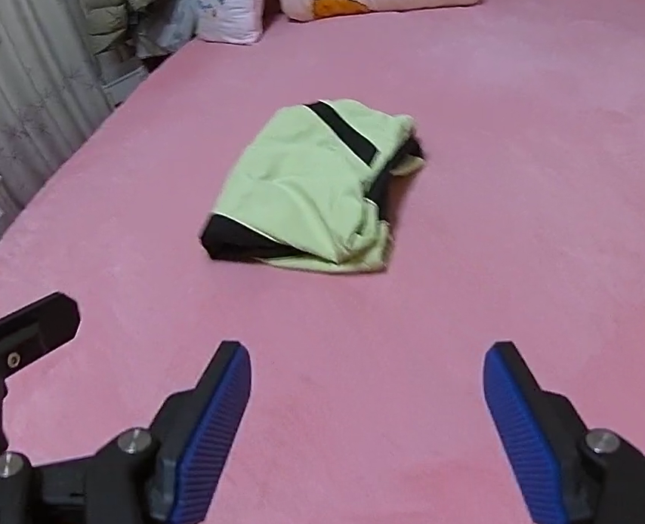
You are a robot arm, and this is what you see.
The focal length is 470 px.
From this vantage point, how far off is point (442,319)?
The camera is 18.7 inches from point (442,319).

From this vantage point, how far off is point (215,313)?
The camera is 22.5 inches from point (215,313).

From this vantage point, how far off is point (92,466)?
The camera is 3.1 inches from point (92,466).

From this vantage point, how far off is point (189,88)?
The camera is 46.1 inches from point (189,88).

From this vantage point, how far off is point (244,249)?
The camera is 24.3 inches from point (244,249).

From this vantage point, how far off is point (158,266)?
The camera is 26.6 inches from point (158,266).

